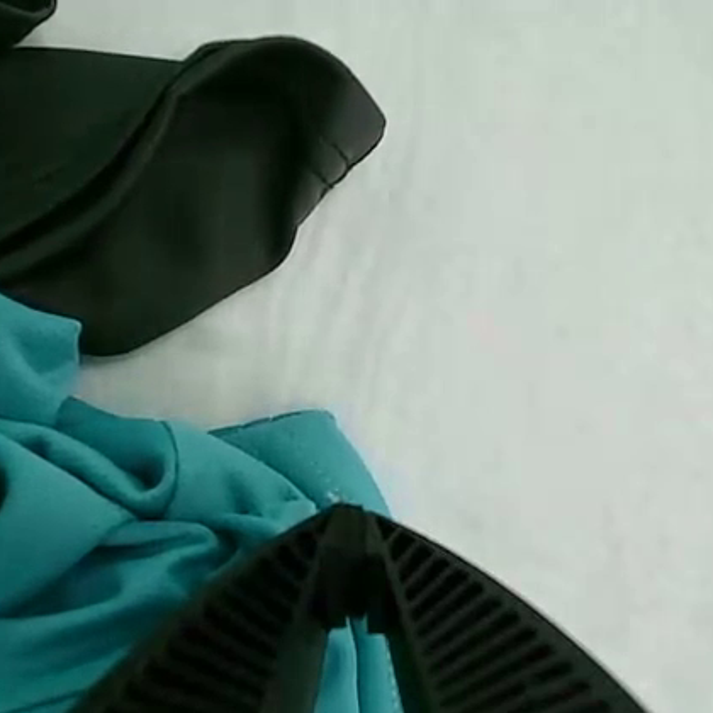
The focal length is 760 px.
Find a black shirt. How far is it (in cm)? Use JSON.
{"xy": [124, 170], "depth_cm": 15.2}
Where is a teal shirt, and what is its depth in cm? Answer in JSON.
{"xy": [39, 544], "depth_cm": 12.6}
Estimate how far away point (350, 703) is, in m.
0.133
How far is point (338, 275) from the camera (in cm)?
17.5
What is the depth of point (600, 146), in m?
0.181
